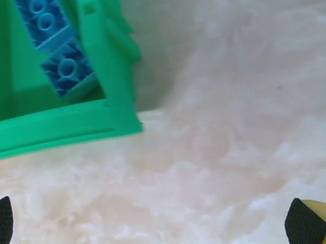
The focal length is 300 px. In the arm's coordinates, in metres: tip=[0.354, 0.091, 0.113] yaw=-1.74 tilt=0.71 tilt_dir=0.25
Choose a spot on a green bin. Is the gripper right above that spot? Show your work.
Green bin: at (47, 133)
Going straight down, the gripper lands at: (200, 187)
Offset right in the picture ≈ -0.087 m
Offset up in the picture ≈ 0.034 m
Picture right, in the arm's axes = (cos(yaw), sin(yaw)) = (cos(-1.74), sin(-1.74)) = (-0.168, -0.986)
Picture up, in the arm's axes = (-sin(yaw), cos(yaw)) = (0.986, -0.168)
Move = offset right * picture right + offset up * picture up = -0.087 * (-0.168, -0.986) + 0.034 * (0.986, -0.168) = (0.048, 0.080) m
Goal = tip + move = (0.354, 0.091) + (0.048, 0.080) = (0.402, 0.171) m
Distance to move = sqrt(0.048^2 + 0.080^2) = 0.093 m
Lined up (within 0.02 m)? 0.093 >= 0.02, so no
